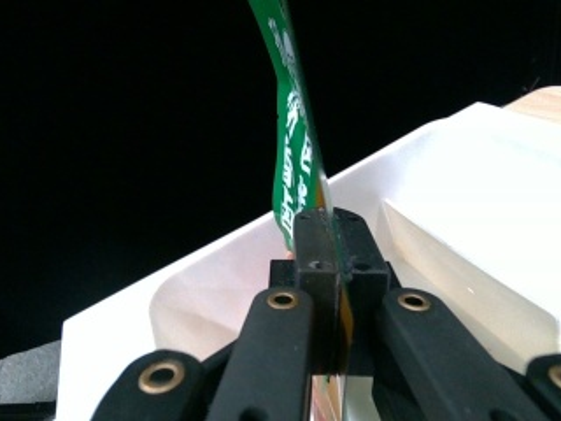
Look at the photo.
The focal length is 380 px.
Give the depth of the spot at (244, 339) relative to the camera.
approximately 6.0 centimeters
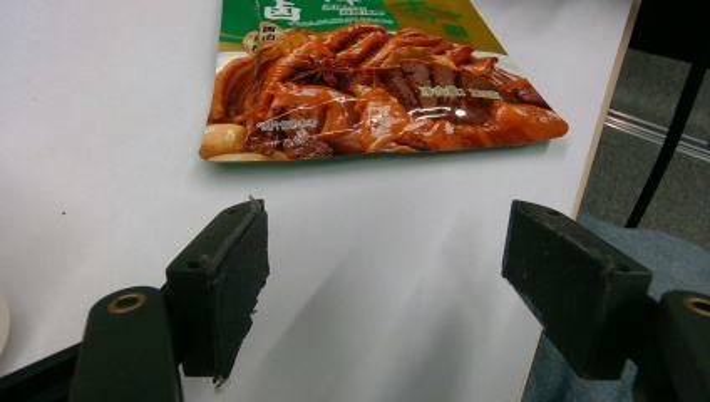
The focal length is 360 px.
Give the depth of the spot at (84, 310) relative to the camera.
approximately 12.2 centimeters
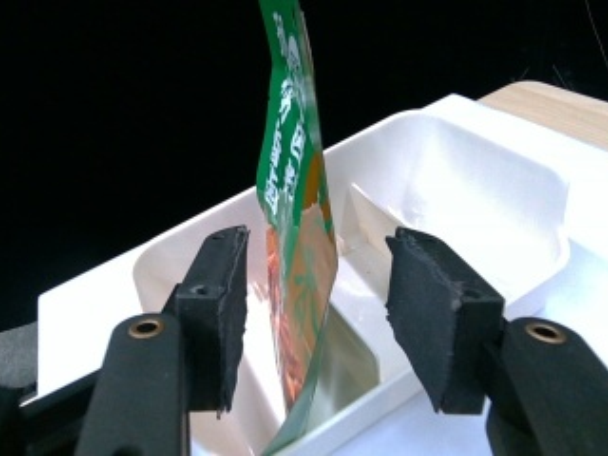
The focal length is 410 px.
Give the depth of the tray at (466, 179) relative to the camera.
approximately 29.6 centimeters
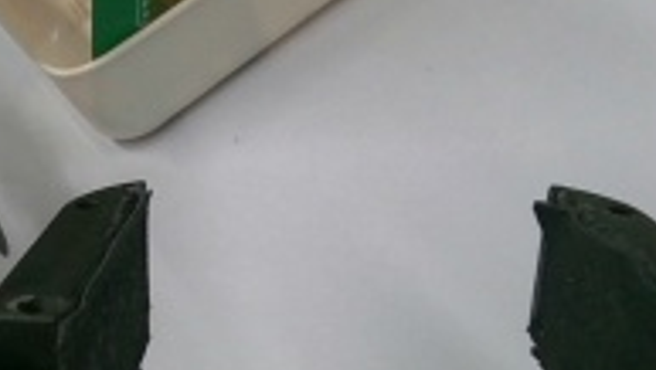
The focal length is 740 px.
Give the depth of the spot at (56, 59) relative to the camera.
approximately 37.4 centimeters
